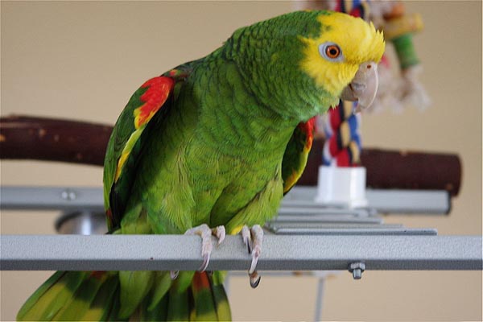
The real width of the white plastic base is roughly 1.7 inches.
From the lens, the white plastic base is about 32.1 inches away.
